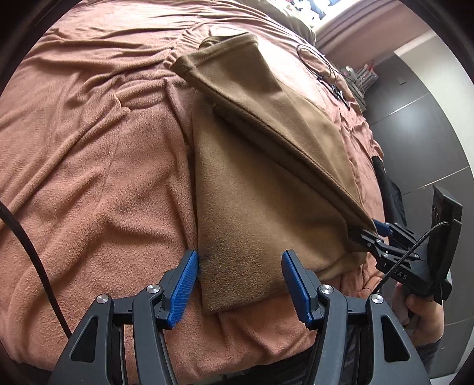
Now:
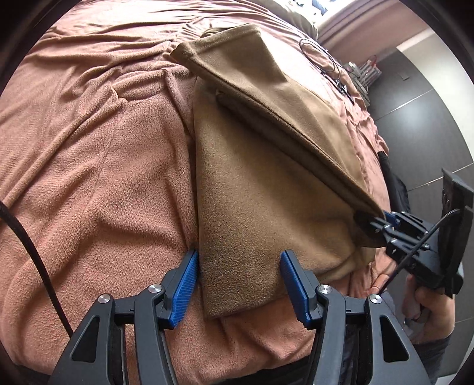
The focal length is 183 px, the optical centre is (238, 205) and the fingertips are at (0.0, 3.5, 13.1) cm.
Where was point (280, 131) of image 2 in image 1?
[273, 141]
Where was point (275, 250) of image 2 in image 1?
[270, 250]
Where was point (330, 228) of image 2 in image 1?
[321, 232]
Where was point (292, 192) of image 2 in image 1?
[285, 198]
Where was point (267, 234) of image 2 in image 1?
[261, 236]
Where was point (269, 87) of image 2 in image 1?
[264, 98]
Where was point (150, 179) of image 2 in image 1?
[152, 185]
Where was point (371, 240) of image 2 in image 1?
[361, 247]
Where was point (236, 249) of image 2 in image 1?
[232, 249]
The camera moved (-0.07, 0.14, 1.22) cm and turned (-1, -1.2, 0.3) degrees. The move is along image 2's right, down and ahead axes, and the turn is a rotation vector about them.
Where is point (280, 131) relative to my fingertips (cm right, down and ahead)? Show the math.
Same point in image 1: (273, 141)
Lens distortion: small
With the camera's turn undone = (273, 141) rotated by (1, 1.2, -0.3) degrees = (277, 137)
Disparity in y = 137 − 131 = 6 px, too small to triangulate
Estimated depth ≈ 14.1 cm
Right of the camera ≈ 3.5 cm
Down from the camera ≈ -6.2 cm
Offset = (right, down, depth) − fingertips = (3.5, -6.2, 14.1) − (0.0, 3.5, 13.1) = (3.5, -9.7, 1.0) cm
Between the fingers? no
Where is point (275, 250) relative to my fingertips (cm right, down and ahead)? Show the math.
Same point in image 1: (270, 250)
Lens distortion: small
With the camera's turn undone = (270, 250) rotated by (1, 1.2, -0.3) degrees = (274, 247)
Disparity in y = 247 − 250 = -3 px, too small to triangulate
Estimated depth ≈ 12.4 cm
Right of the camera ≈ 2.6 cm
Down from the camera ≈ 3.2 cm
Offset = (right, down, depth) − fingertips = (2.6, 3.2, 12.4) − (0.0, 3.5, 13.1) = (2.6, -0.3, -0.7) cm
Between the fingers? maybe
